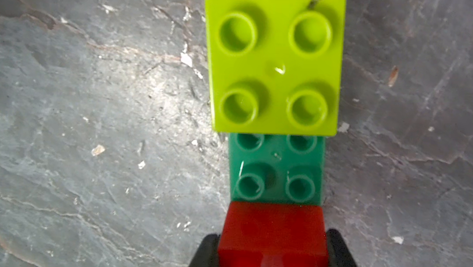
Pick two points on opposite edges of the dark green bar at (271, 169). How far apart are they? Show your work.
Actual size ≈ 2.9 cm
Edges: (229, 168), (322, 171)
Size in pixels = √((322 - 229)² + (171 - 168)²) = 93 px
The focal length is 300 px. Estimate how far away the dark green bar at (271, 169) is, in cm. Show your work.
Distance from the camera = focal length · actual size / size in pixels = 300 · 2.9 / 93 = 9.4 cm
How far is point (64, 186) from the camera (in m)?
0.129
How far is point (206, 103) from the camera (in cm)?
11.4
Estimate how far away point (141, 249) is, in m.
0.134
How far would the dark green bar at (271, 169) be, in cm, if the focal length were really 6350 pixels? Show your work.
Distance from the camera = focal length · actual size / size in pixels = 6350 · 2.9 / 93 = 198.0 cm
